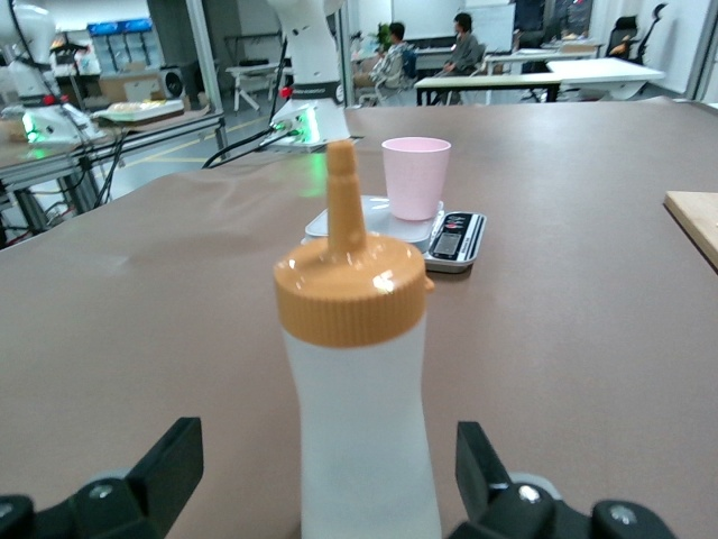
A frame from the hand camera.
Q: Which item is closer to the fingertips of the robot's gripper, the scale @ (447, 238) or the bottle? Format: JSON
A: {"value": "bottle"}
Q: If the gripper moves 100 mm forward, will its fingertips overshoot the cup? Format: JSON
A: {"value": false}
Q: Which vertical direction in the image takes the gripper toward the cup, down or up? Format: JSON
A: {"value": "up"}
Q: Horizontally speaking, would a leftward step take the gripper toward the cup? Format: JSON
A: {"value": false}
